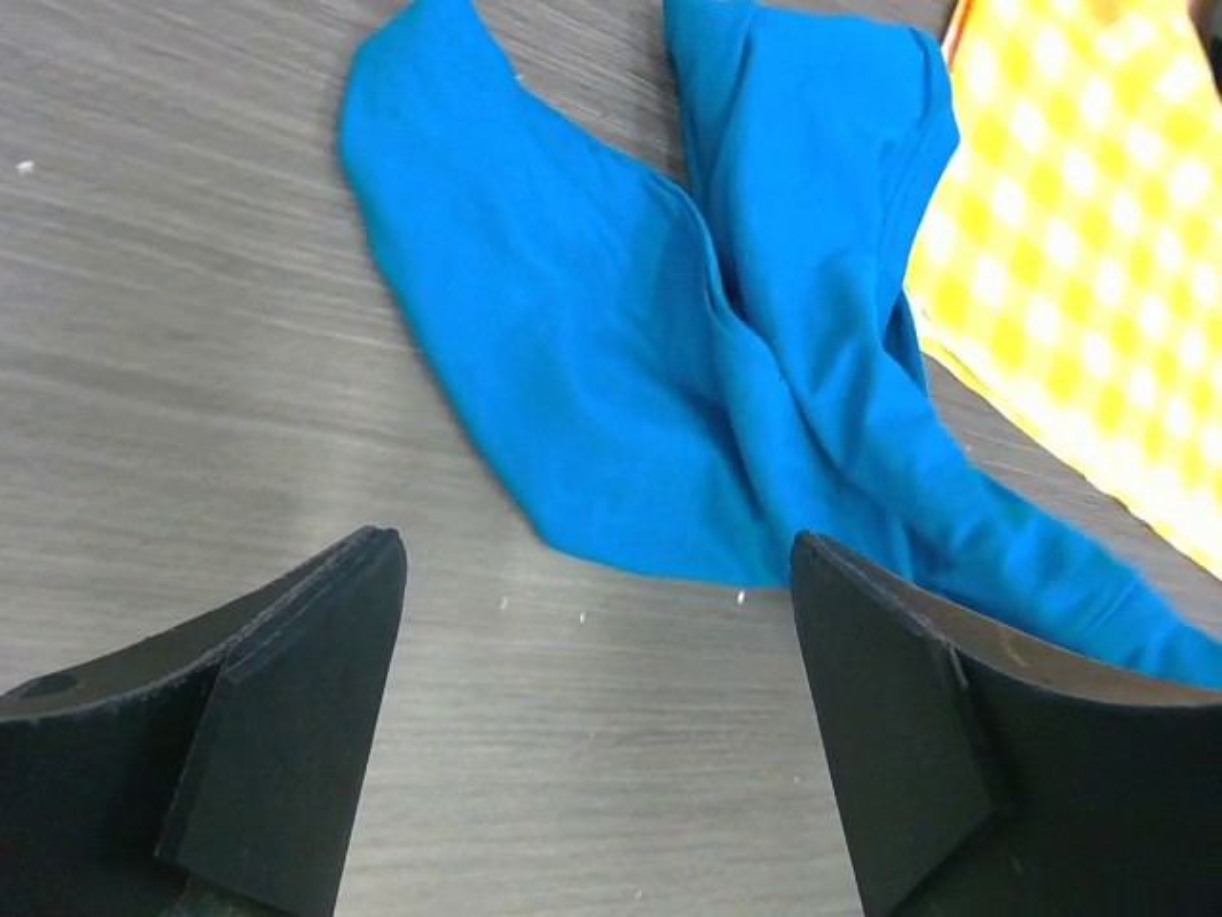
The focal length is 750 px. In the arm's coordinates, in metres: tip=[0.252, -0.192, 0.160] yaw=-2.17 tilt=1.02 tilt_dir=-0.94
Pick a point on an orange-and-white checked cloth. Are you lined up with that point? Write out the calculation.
Orange-and-white checked cloth: pixel (1066, 287)
Where the gripper would land, going straight down: (413, 530)
Offset right in the picture: about 0.385 m
Offset up in the picture: about 0.140 m
Picture right, in the arm's axes = (cos(yaw), sin(yaw)) = (cos(-2.17), sin(-2.17)) = (-0.564, -0.826)
Picture up, in the arm's axes = (-sin(yaw), cos(yaw)) = (0.826, -0.564)
Move = offset right * picture right + offset up * picture up = 0.385 * (-0.564, -0.826) + 0.140 * (0.826, -0.564) = (-0.101, -0.397) m
Target = tip + move = (0.252, -0.192) + (-0.101, -0.397) = (0.151, -0.589) m
Length of the move = sqrt((-0.101)^2 + (-0.397)^2) = 0.410 m
Lined up (within 0.02 m)? 0.410 >= 0.02, so no
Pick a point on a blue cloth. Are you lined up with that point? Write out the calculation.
Blue cloth: pixel (680, 371)
Where the gripper would land, going straight down: (413, 530)
Offset right in the picture: about 0.097 m
Offset up in the picture: about 0.063 m
Picture right, in the arm's axes = (cos(yaw), sin(yaw)) = (cos(-2.17), sin(-2.17)) = (-0.564, -0.826)
Picture up, in the arm's axes = (-sin(yaw), cos(yaw)) = (0.826, -0.564)
Move = offset right * picture right + offset up * picture up = 0.097 * (-0.564, -0.826) + 0.063 * (0.826, -0.564) = (-0.003, -0.116) m
Target = tip + move = (0.252, -0.192) + (-0.003, -0.116) = (0.249, -0.308) m
Length of the move = sqrt((-0.003)^2 + (-0.116)^2) = 0.116 m
Lined up (within 0.02 m)? 0.116 >= 0.02, so no
